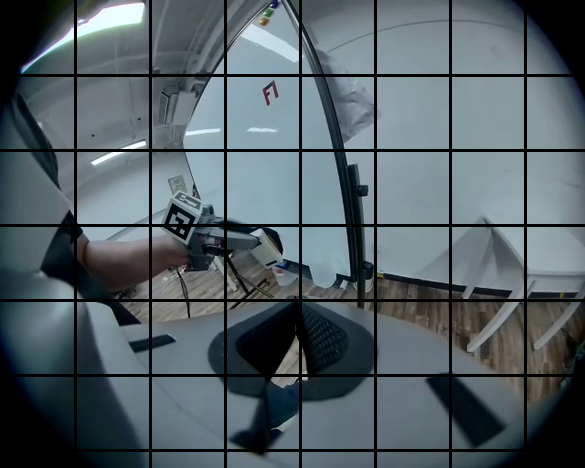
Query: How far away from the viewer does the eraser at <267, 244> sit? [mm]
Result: about 313 mm
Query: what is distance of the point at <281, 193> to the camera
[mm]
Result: about 427 mm
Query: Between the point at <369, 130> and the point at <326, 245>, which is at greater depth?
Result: the point at <369, 130>
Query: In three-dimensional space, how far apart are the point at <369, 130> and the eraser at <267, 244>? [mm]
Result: about 1086 mm
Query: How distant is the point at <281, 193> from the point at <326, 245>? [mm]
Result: about 216 mm
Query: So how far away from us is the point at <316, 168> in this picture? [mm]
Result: about 317 mm
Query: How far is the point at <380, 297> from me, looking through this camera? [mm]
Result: about 1114 mm
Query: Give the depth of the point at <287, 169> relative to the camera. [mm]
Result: about 370 mm
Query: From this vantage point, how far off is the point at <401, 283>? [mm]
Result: about 1147 mm
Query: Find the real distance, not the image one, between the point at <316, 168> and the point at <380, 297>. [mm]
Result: about 1350 mm
